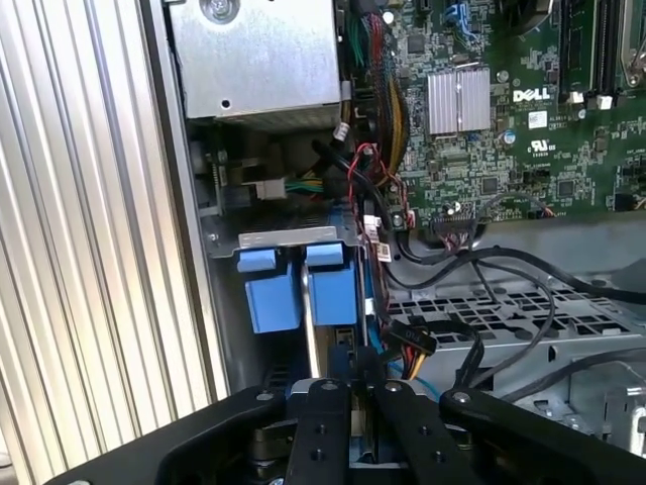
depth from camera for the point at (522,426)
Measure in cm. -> 9.2 centimeters
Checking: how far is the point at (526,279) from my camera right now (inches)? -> 13.2 inches
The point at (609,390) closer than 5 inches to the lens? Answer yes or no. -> no
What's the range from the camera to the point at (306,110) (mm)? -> 168 millimeters
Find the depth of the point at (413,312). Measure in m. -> 0.314 meters
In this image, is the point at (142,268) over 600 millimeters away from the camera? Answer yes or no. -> no
